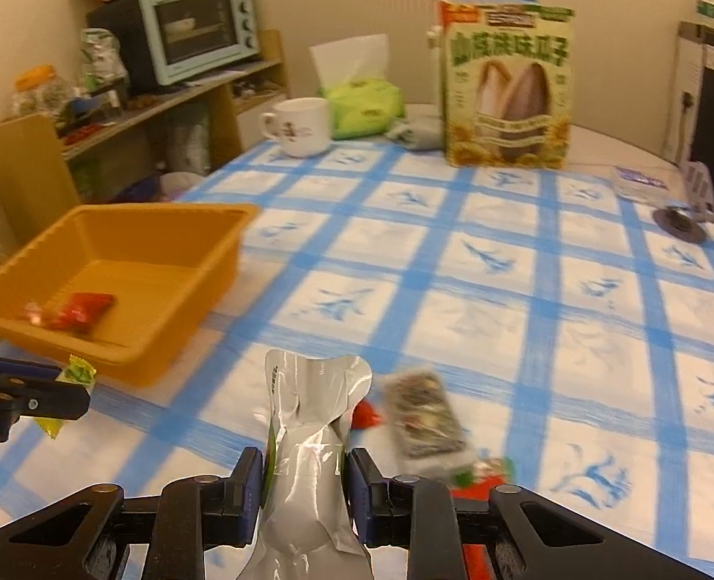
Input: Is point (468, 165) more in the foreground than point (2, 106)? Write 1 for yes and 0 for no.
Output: 1
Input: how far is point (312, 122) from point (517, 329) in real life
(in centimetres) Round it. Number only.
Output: 47
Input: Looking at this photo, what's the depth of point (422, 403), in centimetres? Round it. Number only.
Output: 29
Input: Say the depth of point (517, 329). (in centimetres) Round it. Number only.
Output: 38
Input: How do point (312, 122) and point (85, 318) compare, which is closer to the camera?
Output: point (85, 318)
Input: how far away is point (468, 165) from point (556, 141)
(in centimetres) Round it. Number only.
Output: 14
